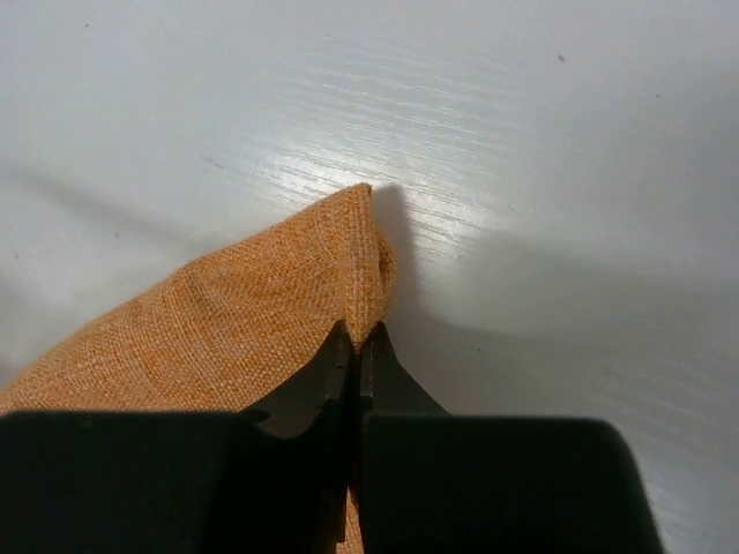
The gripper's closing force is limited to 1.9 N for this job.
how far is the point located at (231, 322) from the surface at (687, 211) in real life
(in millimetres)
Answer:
139
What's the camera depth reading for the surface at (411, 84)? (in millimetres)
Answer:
131
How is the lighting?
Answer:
Dim, with a soft glare on the surface.
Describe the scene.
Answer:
A black two-jaw gripper is pinching a fold of orange woven cloth. The cloth extends to the left over a pale, glossy surface with faint streaks and a few dark specks.
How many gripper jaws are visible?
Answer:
Two gripper jaws are visible.
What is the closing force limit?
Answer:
The closing force limit is 1.9 N.
